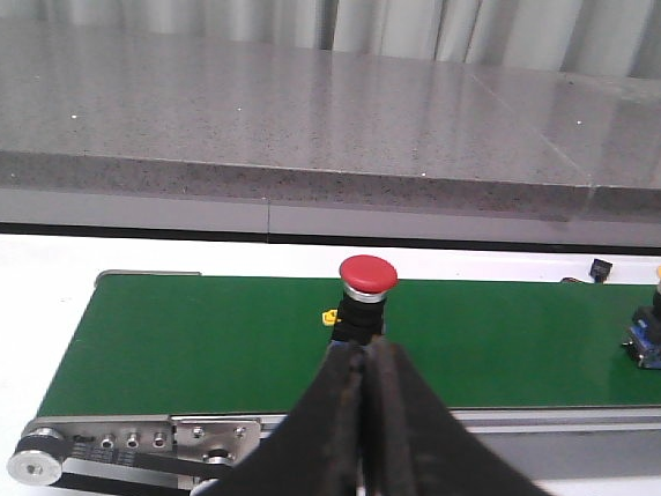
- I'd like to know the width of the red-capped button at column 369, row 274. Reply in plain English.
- A gripper closing on the red-capped button at column 369, row 274 needs an opening of about 3.7 cm.
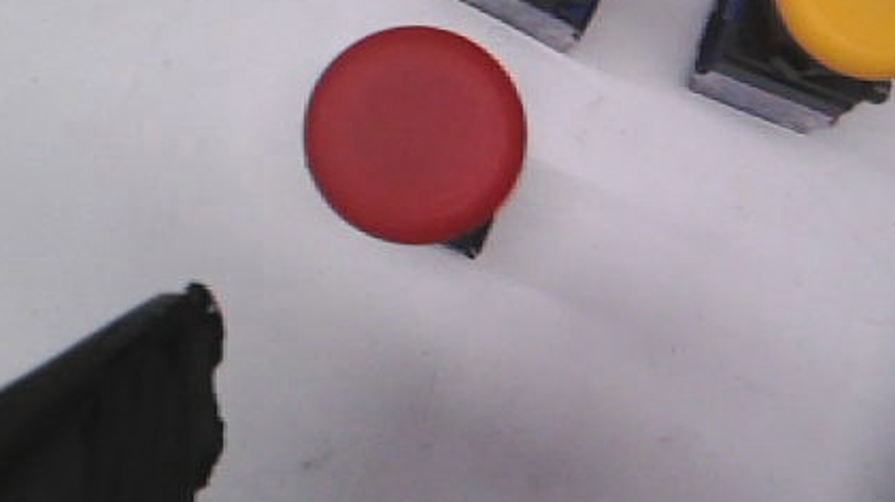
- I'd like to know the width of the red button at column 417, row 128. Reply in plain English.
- A gripper closing on the red button at column 417, row 128 needs an opening of about 3.8 cm.
